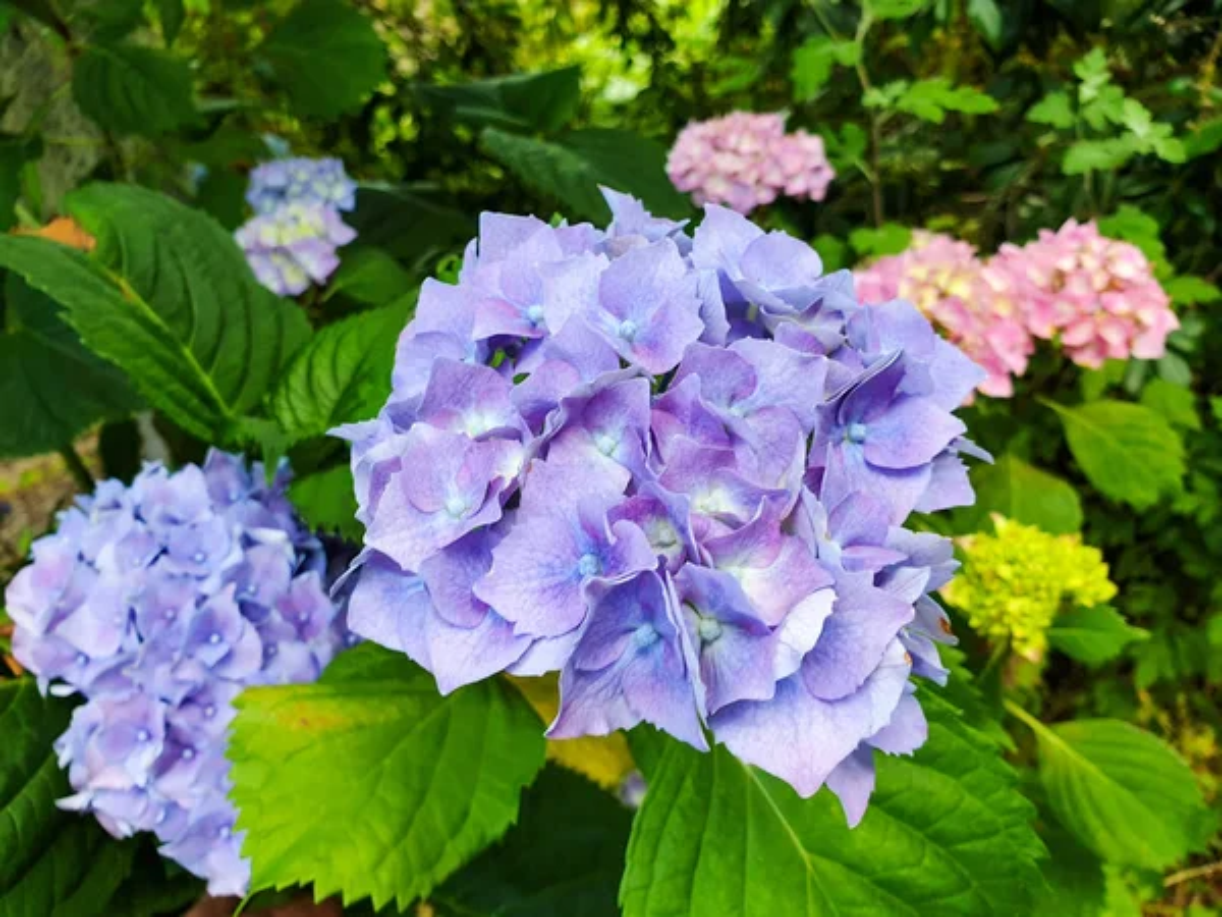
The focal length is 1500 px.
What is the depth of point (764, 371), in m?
0.397
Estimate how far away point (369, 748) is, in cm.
46.1
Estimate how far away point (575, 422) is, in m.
0.389
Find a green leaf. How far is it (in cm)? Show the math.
Position in the image: (375, 775)
Opposite edges: (237, 803), (542, 746)
Size in pixels = √((542 - 237)² + (803 - 746)²) = 310 px
Real size ≈ 9.5 cm
Depth = focal length × real size / size in pixels = 1500 × 9.5 / 310 = 46.0 cm
